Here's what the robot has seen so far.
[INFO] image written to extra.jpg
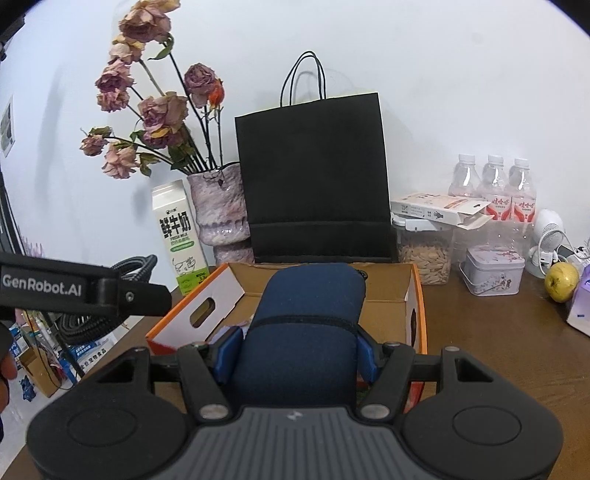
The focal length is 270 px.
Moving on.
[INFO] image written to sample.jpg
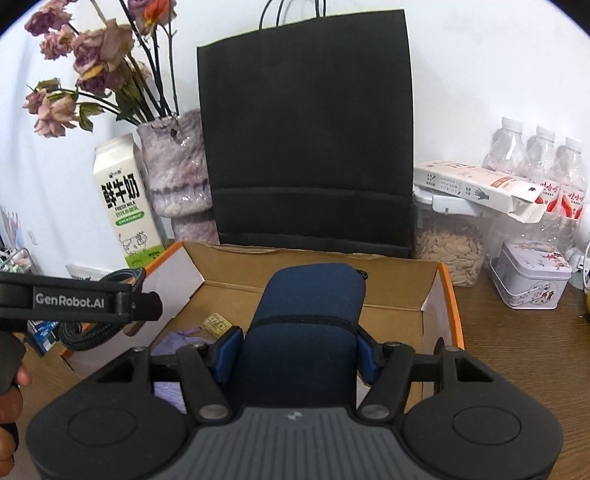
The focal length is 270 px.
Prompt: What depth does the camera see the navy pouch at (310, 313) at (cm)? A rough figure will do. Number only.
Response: 13

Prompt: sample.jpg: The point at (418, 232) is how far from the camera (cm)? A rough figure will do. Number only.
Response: 31

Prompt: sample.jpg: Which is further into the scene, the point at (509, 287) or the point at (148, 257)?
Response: point at (148, 257)

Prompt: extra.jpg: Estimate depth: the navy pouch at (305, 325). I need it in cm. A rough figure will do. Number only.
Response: 12

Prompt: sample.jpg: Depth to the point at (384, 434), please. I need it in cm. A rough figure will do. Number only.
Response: 5

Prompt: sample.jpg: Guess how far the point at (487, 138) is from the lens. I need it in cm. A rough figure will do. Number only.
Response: 29

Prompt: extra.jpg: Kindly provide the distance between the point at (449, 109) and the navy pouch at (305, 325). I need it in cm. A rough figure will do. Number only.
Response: 50

